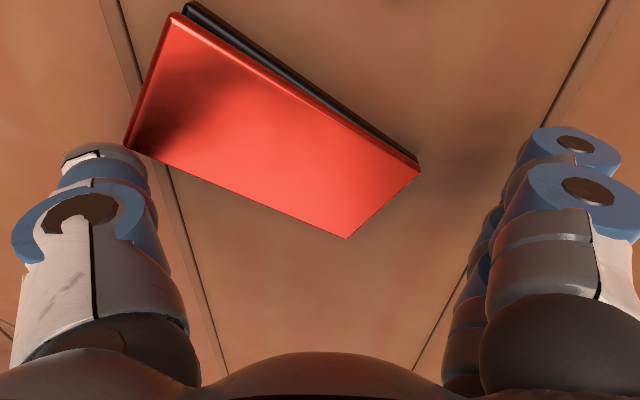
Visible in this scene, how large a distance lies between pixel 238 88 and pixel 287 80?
0.02m

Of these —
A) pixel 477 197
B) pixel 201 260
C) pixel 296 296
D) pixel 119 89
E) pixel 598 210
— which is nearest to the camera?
pixel 598 210

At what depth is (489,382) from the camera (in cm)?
5.0

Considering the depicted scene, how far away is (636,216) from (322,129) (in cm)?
8.3

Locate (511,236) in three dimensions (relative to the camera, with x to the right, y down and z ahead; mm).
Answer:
(39, 7, 66)

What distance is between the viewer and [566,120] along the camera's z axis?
0.13m

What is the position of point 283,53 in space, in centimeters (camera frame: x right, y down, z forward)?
(-1.3, -5.1, 11.3)

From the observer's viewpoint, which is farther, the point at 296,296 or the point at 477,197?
the point at 296,296

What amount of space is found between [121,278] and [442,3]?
0.380 feet

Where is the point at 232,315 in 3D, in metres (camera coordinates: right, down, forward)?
(-0.059, 0.078, 0.221)

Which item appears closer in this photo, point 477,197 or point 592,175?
point 592,175

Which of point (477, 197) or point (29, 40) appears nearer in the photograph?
point (29, 40)

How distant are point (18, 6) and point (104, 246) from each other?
9.8cm

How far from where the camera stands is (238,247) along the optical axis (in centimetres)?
17.7

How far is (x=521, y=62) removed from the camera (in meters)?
0.11

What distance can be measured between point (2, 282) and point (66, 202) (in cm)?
19.4

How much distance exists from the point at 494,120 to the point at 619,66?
4.2 cm

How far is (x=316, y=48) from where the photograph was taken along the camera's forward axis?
112mm

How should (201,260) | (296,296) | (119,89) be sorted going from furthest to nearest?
(296,296), (201,260), (119,89)

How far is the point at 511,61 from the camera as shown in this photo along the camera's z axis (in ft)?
0.37

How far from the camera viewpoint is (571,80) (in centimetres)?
11.5

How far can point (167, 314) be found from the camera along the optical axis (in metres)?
0.06

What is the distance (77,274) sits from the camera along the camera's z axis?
6.1cm
